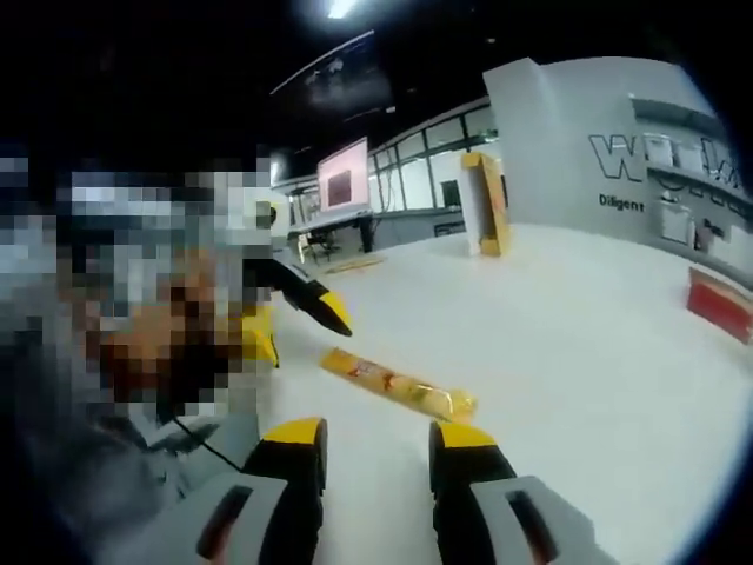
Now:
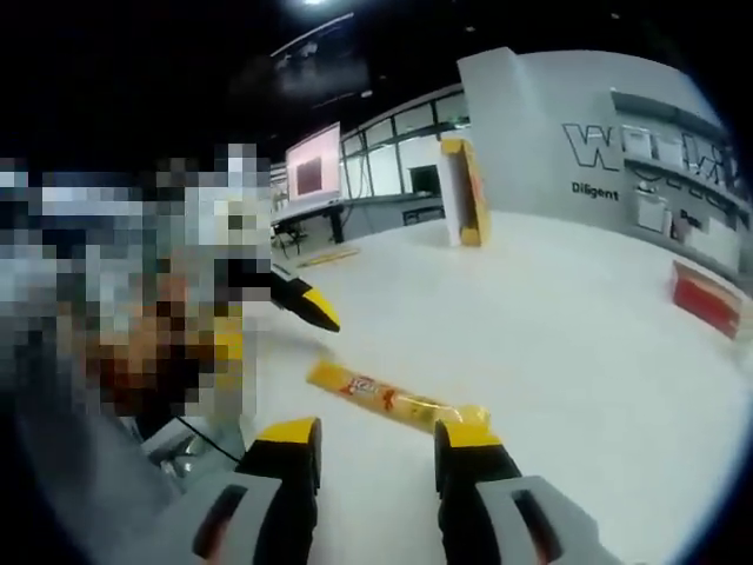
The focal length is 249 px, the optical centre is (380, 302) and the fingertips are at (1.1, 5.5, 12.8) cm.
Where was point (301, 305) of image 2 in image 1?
[316, 307]
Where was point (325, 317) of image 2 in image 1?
[338, 320]
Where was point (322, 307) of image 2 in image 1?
[336, 310]
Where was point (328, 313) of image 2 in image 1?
[341, 316]
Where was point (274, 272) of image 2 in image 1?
[293, 272]
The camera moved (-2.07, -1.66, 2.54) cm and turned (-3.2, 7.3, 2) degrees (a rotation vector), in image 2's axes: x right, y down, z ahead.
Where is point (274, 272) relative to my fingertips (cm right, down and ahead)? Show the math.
In image 1: (293, 272)
Lens distortion: too large to triangulate
Depth by eye: about 23.5 cm
Right of the camera: about -10.7 cm
Down from the camera: about -3.1 cm
From the fingertips = (right, down, depth) - fingertips = (-10.7, -3.1, 23.5) - (1.1, 5.5, 12.8) = (-11.8, -8.6, 10.7) cm
If I closed now, would that point be between the fingertips? no
